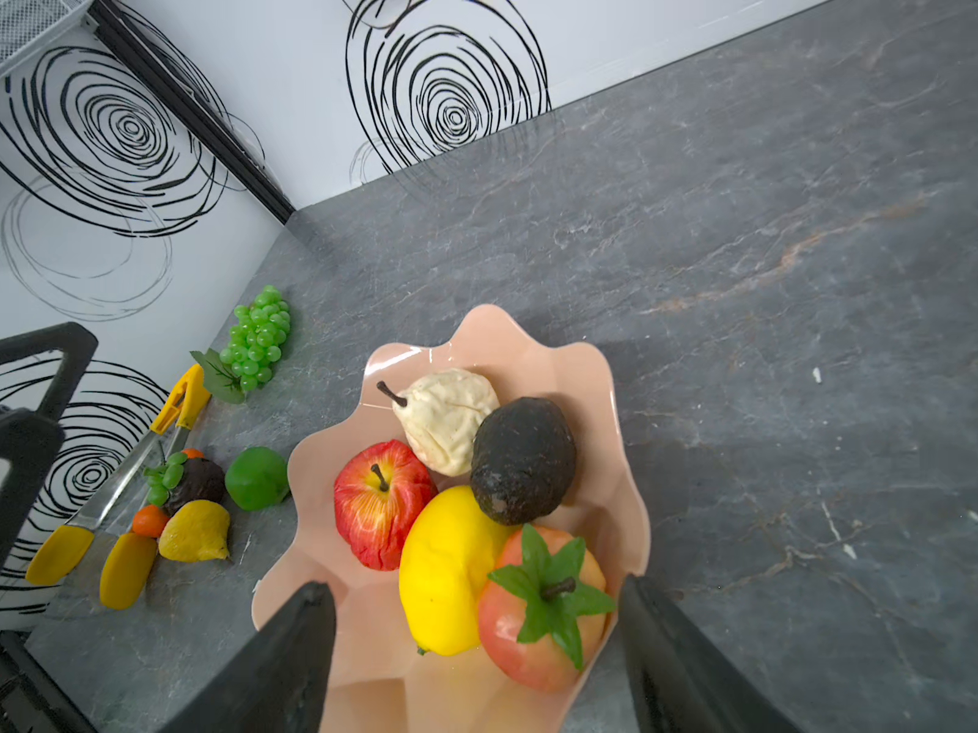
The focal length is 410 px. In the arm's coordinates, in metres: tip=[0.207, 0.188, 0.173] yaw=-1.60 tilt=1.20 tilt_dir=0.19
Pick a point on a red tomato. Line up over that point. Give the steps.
Red tomato: at (543, 610)
Where the gripper would land: (579, 640)
Error right in the image ≈ -0.011 m
Error up in the image ≈ 0.010 m
Image right, in the arm's axes = (cos(yaw), sin(yaw)) = (cos(-1.60), sin(-1.60)) = (-0.029, -1.000)
Image up, in the arm's axes = (-sin(yaw), cos(yaw)) = (1.000, -0.029)
Move = error right * image right + error up * image up = -0.011 * (-0.029, -1.000) + 0.010 * (1.000, -0.029) = (0.010, 0.011) m
Target = tip + move = (0.207, 0.188) + (0.010, 0.011) = (0.217, 0.199) m
Length of the move = sqrt(0.010^2 + 0.011^2) = 0.015 m
Lined up before moving (within 0.02 m)? 0.015 < 0.02, so yes
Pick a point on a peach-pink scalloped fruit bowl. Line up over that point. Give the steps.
Peach-pink scalloped fruit bowl: at (495, 331)
Where the gripper would land: (579, 640)
Error right in the image ≈ -0.039 m
Error up in the image ≈ 0.181 m
Image right, in the arm's axes = (cos(yaw), sin(yaw)) = (cos(-1.60), sin(-1.60)) = (-0.029, -1.000)
Image up, in the arm's axes = (-sin(yaw), cos(yaw)) = (1.000, -0.029)
Move = error right * image right + error up * image up = -0.039 * (-0.029, -1.000) + 0.181 * (1.000, -0.029) = (0.182, 0.034) m
Target = tip + move = (0.207, 0.188) + (0.182, 0.034) = (0.389, 0.222) m
Length of the move = sqrt(0.182^2 + 0.034^2) = 0.185 m
Lined up before moving (within 0.02 m)? 0.185 >= 0.02, so no
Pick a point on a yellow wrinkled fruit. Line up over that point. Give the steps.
Yellow wrinkled fruit: at (195, 532)
Where the gripper would land: (579, 640)
Error right in the image ≈ -0.356 m
Error up in the image ≈ 0.105 m
Image right, in the arm's axes = (cos(yaw), sin(yaw)) = (cos(-1.60), sin(-1.60)) = (-0.029, -1.000)
Image up, in the arm's axes = (-sin(yaw), cos(yaw)) = (1.000, -0.029)
Move = error right * image right + error up * image up = -0.356 * (-0.029, -1.000) + 0.105 * (1.000, -0.029) = (0.115, 0.353) m
Target = tip + move = (0.207, 0.188) + (0.115, 0.353) = (0.322, 0.541) m
Length of the move = sqrt(0.115^2 + 0.353^2) = 0.371 m
Lined up before moving (within 0.02 m)? 0.371 >= 0.02, so no
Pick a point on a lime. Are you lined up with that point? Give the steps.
Lime: at (257, 479)
Where the gripper would land: (579, 640)
Error right in the image ≈ -0.288 m
Error up in the image ≈ 0.137 m
Image right, in the arm's axes = (cos(yaw), sin(yaw)) = (cos(-1.60), sin(-1.60)) = (-0.029, -1.000)
Image up, in the arm's axes = (-sin(yaw), cos(yaw)) = (1.000, -0.029)
Move = error right * image right + error up * image up = -0.288 * (-0.029, -1.000) + 0.137 * (1.000, -0.029) = (0.145, 0.284) m
Target = tip + move = (0.207, 0.188) + (0.145, 0.284) = (0.352, 0.472) m
Length of the move = sqrt(0.145^2 + 0.284^2) = 0.319 m
Lined up (within 0.02 m)? 0.319 >= 0.02, so no
